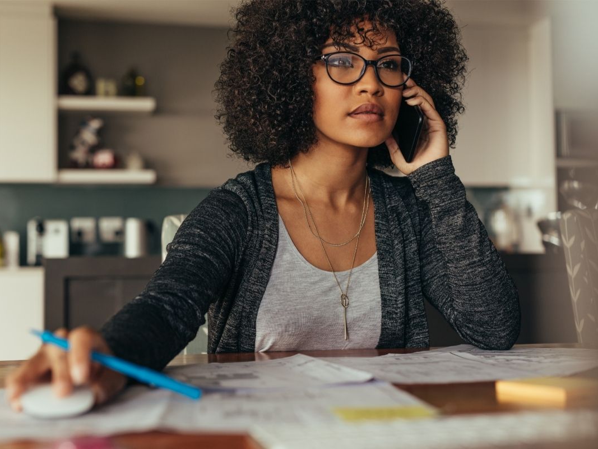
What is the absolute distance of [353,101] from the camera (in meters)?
1.19

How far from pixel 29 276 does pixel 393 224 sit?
3094mm

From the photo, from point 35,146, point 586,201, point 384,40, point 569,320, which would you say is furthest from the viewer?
point 35,146

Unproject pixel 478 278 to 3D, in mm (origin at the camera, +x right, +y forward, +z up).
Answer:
(304, 1107, -90)

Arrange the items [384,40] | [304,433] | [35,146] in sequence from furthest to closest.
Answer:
[35,146]
[384,40]
[304,433]

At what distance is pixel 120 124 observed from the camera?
14.2 ft

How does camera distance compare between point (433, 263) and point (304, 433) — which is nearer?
point (304, 433)

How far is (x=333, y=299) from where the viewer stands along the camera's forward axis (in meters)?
1.17

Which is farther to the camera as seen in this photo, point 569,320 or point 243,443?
point 243,443

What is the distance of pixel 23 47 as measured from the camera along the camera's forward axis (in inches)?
156

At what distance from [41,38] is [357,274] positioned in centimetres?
347

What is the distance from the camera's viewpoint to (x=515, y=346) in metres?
1.08

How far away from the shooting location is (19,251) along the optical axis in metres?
4.14

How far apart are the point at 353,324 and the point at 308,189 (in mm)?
297

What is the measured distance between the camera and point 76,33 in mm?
4241

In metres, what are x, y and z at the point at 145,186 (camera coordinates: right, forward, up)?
(-1.03, 4.37, 0.25)

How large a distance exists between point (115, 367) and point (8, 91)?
3.87m

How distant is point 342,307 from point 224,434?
27.1 inches

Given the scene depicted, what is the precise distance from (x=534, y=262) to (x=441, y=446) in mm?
1979

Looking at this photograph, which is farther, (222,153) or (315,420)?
(222,153)

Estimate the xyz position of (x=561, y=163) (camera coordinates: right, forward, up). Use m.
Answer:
(1.69, 4.24, 0.39)

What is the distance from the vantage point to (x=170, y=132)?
14.5ft

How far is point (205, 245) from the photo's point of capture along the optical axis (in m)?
1.01
